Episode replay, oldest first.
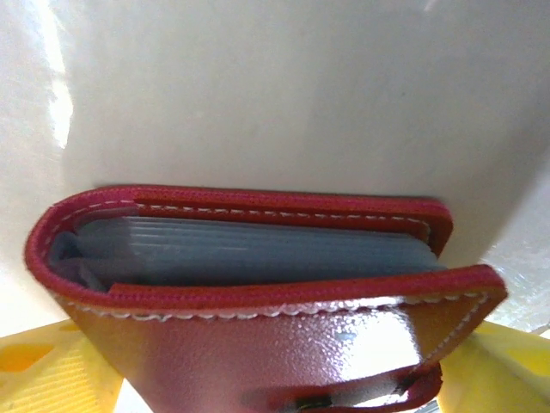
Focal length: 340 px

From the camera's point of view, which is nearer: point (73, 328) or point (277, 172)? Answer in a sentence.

Point (277, 172) is closest.

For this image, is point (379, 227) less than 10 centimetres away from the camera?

Yes

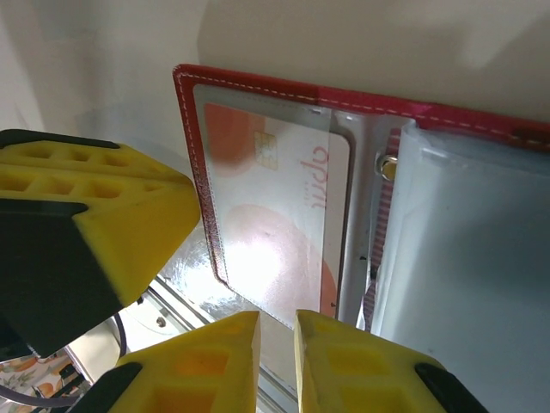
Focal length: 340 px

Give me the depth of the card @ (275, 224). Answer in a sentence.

The camera is 11 centimetres from the card @ (275, 224).

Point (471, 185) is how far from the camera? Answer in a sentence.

It's about 6 centimetres away.

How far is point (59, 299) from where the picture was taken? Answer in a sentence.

The depth is 10 centimetres.

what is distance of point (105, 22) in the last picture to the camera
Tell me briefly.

About 14 centimetres.

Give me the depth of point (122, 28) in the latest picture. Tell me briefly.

13 centimetres, roughly.

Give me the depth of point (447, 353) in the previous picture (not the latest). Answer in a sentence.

It's 6 centimetres away.

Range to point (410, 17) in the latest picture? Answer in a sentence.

The depth is 7 centimetres.

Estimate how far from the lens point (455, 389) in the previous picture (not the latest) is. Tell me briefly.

About 8 centimetres.

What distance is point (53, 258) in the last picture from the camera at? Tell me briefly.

Roughly 9 centimetres.

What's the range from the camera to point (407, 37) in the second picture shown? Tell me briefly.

Close to 7 centimetres.

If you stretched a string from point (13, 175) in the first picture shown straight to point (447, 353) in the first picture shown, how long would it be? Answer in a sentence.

I'd say 9 centimetres.

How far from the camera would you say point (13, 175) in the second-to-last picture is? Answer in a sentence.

Point (13, 175) in the second-to-last picture sits about 6 centimetres away.

